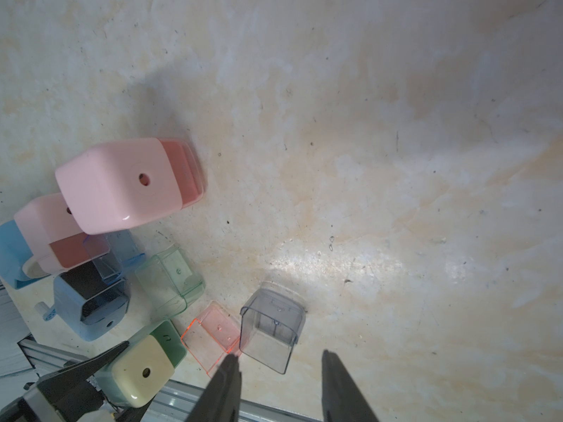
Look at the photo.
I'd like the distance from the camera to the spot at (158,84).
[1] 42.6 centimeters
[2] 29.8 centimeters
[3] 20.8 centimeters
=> [3] 20.8 centimeters
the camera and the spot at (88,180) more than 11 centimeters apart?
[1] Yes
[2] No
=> [1] Yes
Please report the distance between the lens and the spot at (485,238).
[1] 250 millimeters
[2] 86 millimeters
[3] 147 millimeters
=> [3] 147 millimeters
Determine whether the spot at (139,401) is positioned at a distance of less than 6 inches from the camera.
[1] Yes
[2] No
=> [2] No
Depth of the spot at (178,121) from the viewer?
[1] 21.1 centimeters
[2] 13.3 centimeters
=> [1] 21.1 centimeters
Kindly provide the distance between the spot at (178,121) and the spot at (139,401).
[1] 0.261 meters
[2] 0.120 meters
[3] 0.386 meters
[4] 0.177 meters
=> [1] 0.261 meters
